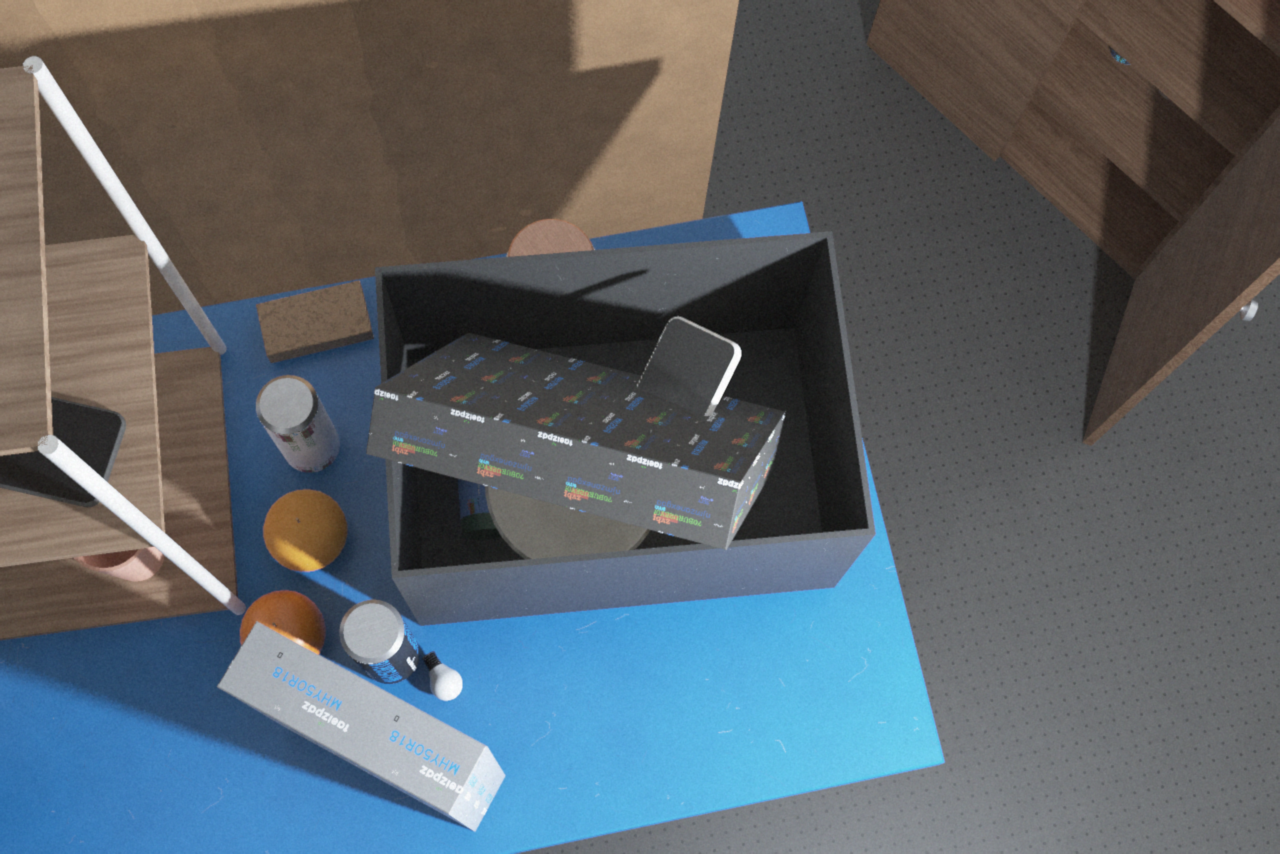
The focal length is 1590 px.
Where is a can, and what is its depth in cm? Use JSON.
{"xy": [298, 423], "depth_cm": 135.2}
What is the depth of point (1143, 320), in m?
2.29
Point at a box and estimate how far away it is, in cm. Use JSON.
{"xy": [314, 321], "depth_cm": 149.7}
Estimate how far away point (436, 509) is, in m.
1.47
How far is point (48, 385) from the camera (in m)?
0.94
